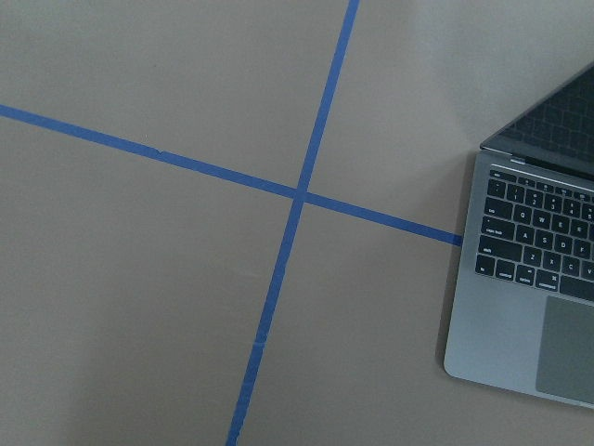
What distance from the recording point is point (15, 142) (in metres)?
0.385

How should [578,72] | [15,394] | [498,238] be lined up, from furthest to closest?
[498,238] → [15,394] → [578,72]

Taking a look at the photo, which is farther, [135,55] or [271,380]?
[135,55]

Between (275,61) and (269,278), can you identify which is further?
(275,61)

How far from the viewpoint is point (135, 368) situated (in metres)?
0.361

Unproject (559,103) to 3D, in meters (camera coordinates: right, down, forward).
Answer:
(0.195, -0.090, 0.319)

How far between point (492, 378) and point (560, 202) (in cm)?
18.0

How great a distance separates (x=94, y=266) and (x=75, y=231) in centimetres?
3.5

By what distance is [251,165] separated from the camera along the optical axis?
1.315 feet

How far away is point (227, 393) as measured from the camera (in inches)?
14.33

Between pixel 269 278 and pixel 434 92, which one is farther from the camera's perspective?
pixel 434 92

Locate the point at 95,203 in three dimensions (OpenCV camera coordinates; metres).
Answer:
(-0.179, -0.019, 0.382)

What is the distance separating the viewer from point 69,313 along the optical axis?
364mm

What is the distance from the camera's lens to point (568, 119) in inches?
13.22

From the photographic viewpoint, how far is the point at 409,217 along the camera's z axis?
1.330 feet

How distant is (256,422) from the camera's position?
36.2cm

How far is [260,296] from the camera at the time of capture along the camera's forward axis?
0.380 metres

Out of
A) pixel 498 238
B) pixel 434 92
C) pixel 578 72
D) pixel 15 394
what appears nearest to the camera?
pixel 578 72

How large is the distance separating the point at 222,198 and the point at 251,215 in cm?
3.0

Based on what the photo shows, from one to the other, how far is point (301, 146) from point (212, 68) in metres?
0.115

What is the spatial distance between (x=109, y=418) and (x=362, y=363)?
0.216 m

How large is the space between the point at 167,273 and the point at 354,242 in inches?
6.66

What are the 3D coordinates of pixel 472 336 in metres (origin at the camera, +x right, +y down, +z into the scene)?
(0.157, 0.100, 0.383)
